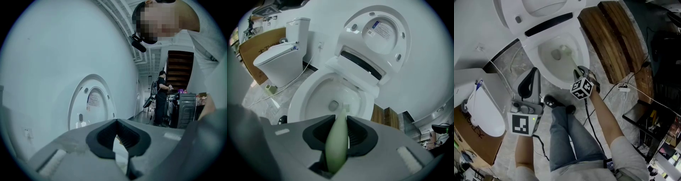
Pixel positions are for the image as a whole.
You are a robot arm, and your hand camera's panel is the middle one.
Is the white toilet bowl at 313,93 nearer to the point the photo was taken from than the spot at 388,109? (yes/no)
Yes.
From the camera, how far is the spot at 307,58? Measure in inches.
26.6 in.
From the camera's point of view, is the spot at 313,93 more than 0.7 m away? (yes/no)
No.
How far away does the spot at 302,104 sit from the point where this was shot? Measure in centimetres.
16.4 cm.
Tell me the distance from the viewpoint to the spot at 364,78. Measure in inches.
12.1 in.
